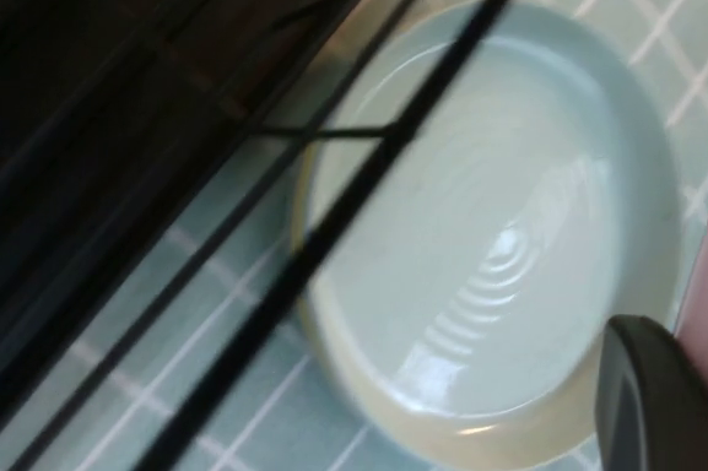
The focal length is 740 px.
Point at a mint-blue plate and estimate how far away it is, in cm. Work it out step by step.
Location: (491, 227)
Edges: (393, 438), (642, 88)
Apparent size = √((642 − 393)² + (438 − 88)²) = 430 px
Actual size ≈ 18.0 cm
Depth = focal length × actual size / apparent size = 740 × 18.0 / 430 = 31.0 cm
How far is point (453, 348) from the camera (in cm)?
29.9
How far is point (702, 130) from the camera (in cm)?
40.0
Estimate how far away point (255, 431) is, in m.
0.274
